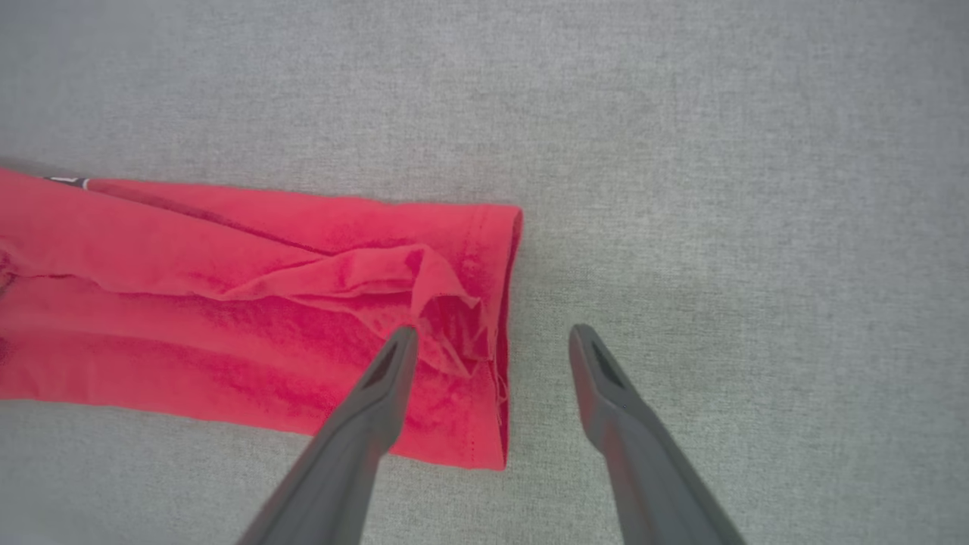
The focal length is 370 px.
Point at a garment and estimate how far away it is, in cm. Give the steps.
Pixel: (189, 303)
Edge pixels: (245, 424), (263, 191)
Apparent size = √((263 − 245)² + (424 − 191)²) = 234 px
Actual size ≈ 11.0 cm
Distance from the camera = focal length × actual size ÷ apparent size = 370 × 11.0 ÷ 234 = 17.4 cm
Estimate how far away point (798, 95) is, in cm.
16.2
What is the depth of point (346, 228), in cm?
15.8
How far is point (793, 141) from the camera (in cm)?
15.9
